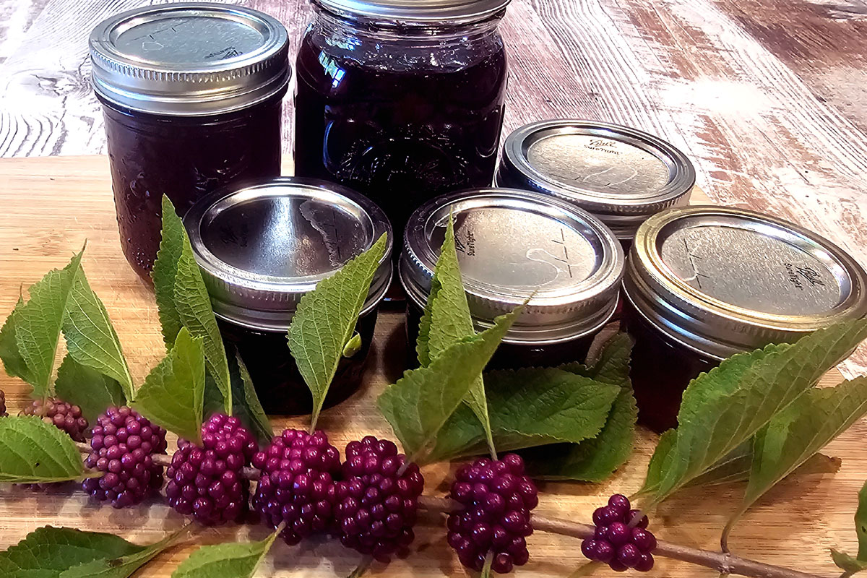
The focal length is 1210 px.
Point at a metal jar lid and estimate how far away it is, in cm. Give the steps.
Pixel: (519, 261)
Opposite edges: (407, 229), (618, 290)
Span in pixels = √((618 - 407)² + (290 - 229)²) = 220 px
Actual span ≈ 7.1 cm
Distance from the camera = focal length · actual span / span in pixels = 1210 · 7.1 / 220 = 39.0 cm
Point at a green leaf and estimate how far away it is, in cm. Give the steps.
Pixel: (454, 322)
Opposite edges: (449, 215), (493, 454)
Span in pixels = √((493 - 449)² + (454 - 215)²) = 243 px
Actual span ≈ 6.9 cm
Distance from the camera = focal length · actual span / span in pixels = 1210 · 6.9 / 243 = 34.4 cm
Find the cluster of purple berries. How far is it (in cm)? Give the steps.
Pixel: (377, 499)
Opposite edges: (376, 438), (378, 561)
Span in pixels = √((378 - 376)² + (561 - 438)²) = 123 px
Actual span ≈ 3.4 cm
Distance from the camera = focal length · actual span / span in pixels = 1210 · 3.4 / 123 = 33.4 cm
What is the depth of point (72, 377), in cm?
37.7
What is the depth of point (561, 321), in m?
0.374
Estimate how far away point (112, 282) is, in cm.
44.4
